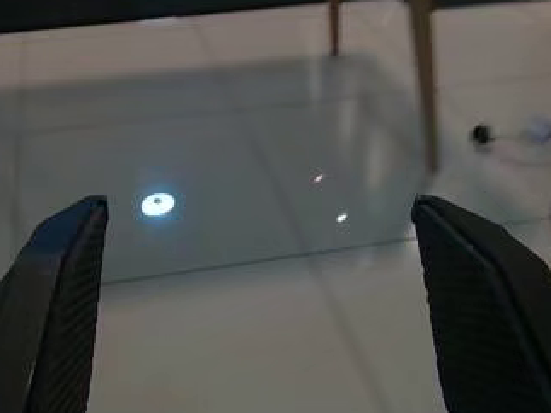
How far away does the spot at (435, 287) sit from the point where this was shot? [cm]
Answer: Looks like 10.5 centimetres.
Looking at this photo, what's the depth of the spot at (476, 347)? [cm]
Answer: About 9.1 centimetres.
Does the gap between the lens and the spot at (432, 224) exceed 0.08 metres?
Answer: Yes
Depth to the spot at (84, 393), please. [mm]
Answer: Roughly 93 millimetres from the viewpoint.
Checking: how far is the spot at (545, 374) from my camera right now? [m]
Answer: Close to 0.078 metres.
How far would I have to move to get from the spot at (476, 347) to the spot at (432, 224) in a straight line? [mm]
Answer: The distance is about 23 millimetres.
